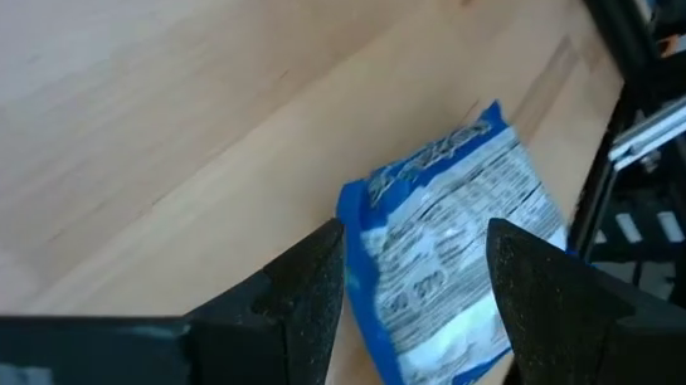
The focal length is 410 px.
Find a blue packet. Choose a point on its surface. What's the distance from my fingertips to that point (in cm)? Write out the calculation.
Where the fingertips would meet: pixel (415, 233), depth ≈ 11.0 cm
Blue packet: pixel (417, 210), depth ≈ 15.6 cm
Ahead = object depth - fingertip depth = 15.6 - 11.0 = 4.6 cm
Right of the fingertips ≈ 0.5 cm
Down from the fingertips ≈ -0.1 cm
Total distance = sqrt(ahead^2 + right^2 + down^2) = sqrt(4.6^2 + 0.5^2 + (-0.1)^2) = 4.6 cm
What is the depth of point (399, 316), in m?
0.144
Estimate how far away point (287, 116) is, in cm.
17.0
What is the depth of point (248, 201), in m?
0.152
